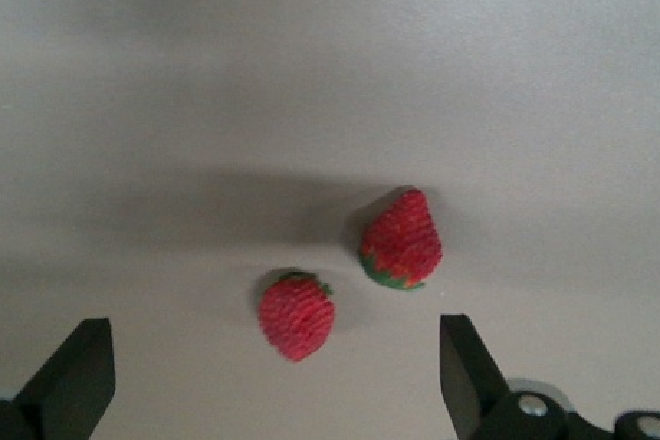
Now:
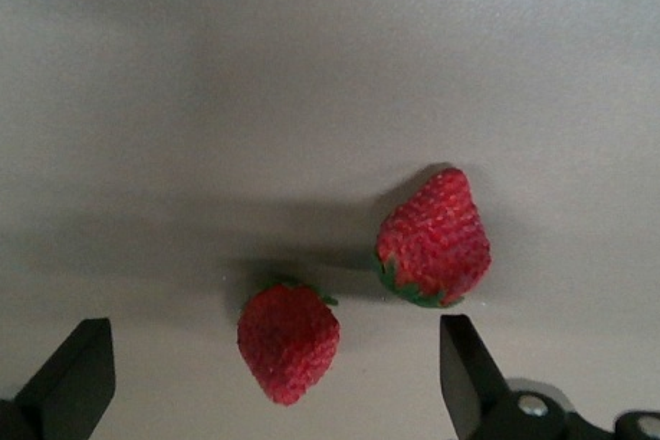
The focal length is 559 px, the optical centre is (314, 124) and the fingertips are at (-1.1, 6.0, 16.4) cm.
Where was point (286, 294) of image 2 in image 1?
[295, 282]
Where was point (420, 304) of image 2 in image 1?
[392, 285]
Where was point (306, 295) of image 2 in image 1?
[310, 283]
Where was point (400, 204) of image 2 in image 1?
[377, 215]
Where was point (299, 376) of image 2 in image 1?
[306, 340]
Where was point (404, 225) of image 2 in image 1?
[380, 229]
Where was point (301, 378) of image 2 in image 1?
[307, 342]
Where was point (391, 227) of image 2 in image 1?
[371, 231]
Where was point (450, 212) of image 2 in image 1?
[412, 219]
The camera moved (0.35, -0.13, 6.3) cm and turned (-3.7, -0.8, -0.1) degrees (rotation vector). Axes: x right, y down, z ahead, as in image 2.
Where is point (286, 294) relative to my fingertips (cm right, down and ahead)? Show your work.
Match in image 1: (295, 282)
Lens distortion: small
Without the rotation = (295, 282) rotated by (3.7, 0.8, 0.1) degrees = (303, 244)
Parallax in y = 244 - 294 = -50 px
Pixels from centre = 244 - 124 = 120 px
Depth = (focal length * move down - pixels from centre * move ahead) / parallax = (559 * (-0.13) - 120 * 6.3) / (-50) = (-72.67 - 756) / (-50) = -828.67 / (-50) = 16.6 cm
Right of the camera = (x - centre x) * depth / focal length = (286 - 314) * 16.6 / 559 = -0.8 cm
Down from the camera = (y - centre y) * depth / focal length = (294 - 124) * 16.6 / 559 = 5.0 cm
From the fingertips = (right, down, depth) - fingertips = (-0.8, 5.0, 16.6) - (-1.1, 6.0, 16.4) = (0.3, -1.0, 0.2) cm
Is that point where the fingertips would close? yes
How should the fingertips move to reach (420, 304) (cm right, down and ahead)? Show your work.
Match in image 1: (392, 285)
Lens distortion: small
Without the rotation = (392, 285) rotated by (3.7, 0.8, 0.1) degrees = (398, 247)
Parallax in y = 247 - 304 = -57 px
Pixels from centre = 247 - 124 = 123 px
Depth = (focal length * move down - pixels from centre * move ahead) / parallax = (559 * (-0.13) - 123 * 6.3) / (-57) = (-72.67 - 774.9) / (-57) = -847.57 / (-57) = 14.9 cm
Right of the camera = (x - centre x) * depth / focal length = (420 - 314) * 14.9 / 559 = 2.8 cm
Down from the camera = (y - centre y) * depth / focal length = (304 - 124) * 14.9 / 559 = 4.8 cm
From the fingertips = (right, down, depth) - fingertips = (2.8, 4.8, 14.9) - (-1.1, 6.0, 16.4) = (3.9, -1.2, -1.5) cm
Is that point where the fingertips would close? maybe
